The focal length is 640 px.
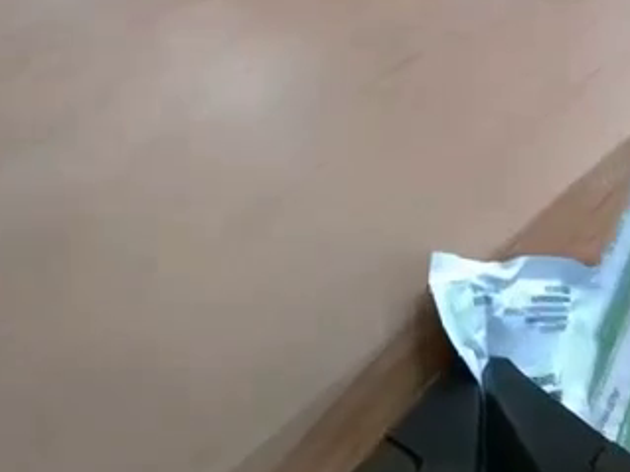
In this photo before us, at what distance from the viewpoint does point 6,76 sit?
7.0 centimetres

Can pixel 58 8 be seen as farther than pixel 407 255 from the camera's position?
No

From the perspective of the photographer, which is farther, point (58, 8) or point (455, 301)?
point (455, 301)

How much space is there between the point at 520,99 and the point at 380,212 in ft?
0.104

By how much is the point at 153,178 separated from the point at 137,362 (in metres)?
0.023

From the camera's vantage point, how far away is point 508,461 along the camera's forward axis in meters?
0.074

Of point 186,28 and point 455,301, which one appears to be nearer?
point 186,28

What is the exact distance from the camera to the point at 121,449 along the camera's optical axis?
8.2 cm

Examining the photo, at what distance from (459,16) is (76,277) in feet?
0.206

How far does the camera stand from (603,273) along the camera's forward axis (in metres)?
0.119

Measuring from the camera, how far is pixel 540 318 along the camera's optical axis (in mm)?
111

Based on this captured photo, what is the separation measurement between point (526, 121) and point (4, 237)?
0.077 metres

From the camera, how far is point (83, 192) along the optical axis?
7.5cm

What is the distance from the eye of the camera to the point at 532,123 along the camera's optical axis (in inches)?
4.13

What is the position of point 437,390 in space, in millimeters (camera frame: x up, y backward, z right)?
(-22, -88, 17)

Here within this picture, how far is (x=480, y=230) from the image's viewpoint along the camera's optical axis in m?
0.104

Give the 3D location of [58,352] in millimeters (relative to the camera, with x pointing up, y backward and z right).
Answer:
(-13, -77, -29)

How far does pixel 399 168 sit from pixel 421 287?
0.063ft

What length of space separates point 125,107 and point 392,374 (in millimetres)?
54

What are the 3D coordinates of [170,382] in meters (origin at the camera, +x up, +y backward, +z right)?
(-0.019, -0.084, -0.018)

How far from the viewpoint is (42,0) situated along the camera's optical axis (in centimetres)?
7.0
